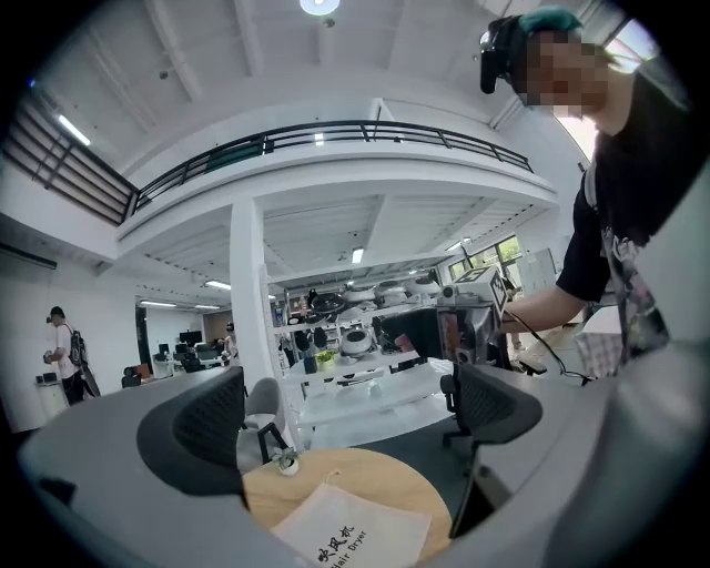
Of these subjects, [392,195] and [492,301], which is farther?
[392,195]

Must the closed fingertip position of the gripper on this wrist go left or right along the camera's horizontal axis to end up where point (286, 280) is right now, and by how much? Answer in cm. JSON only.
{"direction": "left", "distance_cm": 60.4}

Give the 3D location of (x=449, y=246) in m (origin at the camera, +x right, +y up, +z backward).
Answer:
(2.329, 1.031, -3.923)

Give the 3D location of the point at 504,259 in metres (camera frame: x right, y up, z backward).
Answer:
(4.190, 0.810, -3.912)

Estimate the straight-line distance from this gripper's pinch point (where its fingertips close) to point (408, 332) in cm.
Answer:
17.6

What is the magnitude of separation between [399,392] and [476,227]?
13.537 feet

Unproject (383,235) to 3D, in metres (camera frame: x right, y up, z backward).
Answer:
(0.488, 1.016, -3.214)

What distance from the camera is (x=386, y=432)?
1374 mm

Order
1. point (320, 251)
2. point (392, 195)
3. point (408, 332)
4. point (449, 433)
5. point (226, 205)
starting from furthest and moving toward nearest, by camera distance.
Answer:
point (320, 251)
point (392, 195)
point (226, 205)
point (449, 433)
point (408, 332)

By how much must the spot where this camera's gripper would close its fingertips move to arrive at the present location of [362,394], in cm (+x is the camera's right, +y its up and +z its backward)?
(2.9, -105.6, -145.1)

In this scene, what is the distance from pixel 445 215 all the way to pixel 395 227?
97.9 cm

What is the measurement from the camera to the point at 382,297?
1.531 meters

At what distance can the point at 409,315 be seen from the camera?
0.883 ft

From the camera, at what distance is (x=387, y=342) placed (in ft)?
5.060

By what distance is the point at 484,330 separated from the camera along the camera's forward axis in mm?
184

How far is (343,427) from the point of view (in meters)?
1.570

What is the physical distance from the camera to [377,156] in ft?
4.717

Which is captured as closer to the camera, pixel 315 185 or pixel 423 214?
pixel 315 185

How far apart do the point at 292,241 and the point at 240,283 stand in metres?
1.727

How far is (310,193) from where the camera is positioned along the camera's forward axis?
4.775 ft

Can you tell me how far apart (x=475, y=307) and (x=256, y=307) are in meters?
1.385

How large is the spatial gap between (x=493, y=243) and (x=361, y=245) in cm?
382.7

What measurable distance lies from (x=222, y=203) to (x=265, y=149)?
3.224 feet

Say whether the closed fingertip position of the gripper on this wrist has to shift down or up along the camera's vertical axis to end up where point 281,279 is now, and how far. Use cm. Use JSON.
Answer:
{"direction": "up", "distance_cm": 12.0}

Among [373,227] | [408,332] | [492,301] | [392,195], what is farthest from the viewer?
[373,227]

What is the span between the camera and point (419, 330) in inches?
10.45

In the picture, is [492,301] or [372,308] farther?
[372,308]
